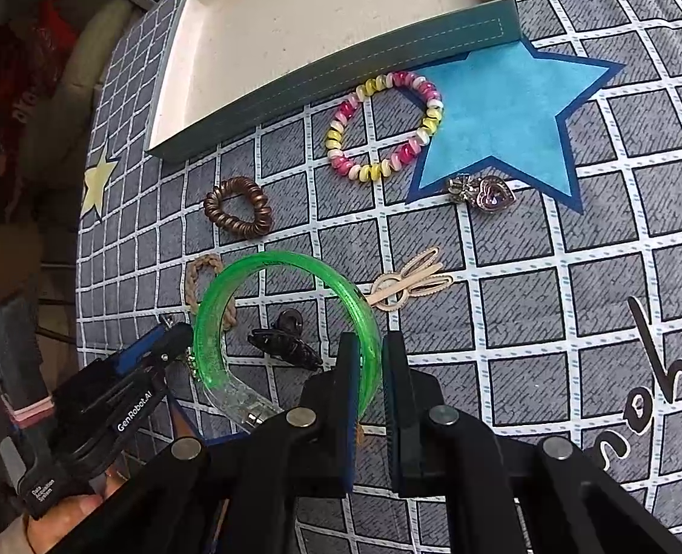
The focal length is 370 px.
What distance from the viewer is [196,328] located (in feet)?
0.483

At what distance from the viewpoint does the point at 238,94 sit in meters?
0.258

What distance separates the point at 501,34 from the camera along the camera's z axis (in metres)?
0.151

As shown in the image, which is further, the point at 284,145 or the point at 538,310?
the point at 284,145

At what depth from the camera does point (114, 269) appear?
1.145 feet

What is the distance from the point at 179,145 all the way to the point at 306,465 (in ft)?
0.870

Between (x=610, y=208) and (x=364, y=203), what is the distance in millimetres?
126

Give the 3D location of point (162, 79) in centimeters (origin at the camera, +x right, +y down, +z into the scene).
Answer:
(-16.9, -17.7, 28.0)

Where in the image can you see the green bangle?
(287, 316)

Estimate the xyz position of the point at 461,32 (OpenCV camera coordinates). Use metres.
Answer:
(0.060, -0.124, 0.153)

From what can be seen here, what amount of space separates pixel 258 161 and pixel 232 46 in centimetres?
13.1

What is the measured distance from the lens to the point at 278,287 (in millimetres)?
224

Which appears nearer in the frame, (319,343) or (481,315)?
(481,315)

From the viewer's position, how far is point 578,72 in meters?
0.139

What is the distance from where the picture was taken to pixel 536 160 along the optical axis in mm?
152

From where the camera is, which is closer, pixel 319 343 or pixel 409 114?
pixel 409 114

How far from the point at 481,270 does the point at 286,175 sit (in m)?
0.133

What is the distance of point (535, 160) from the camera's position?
15.3cm
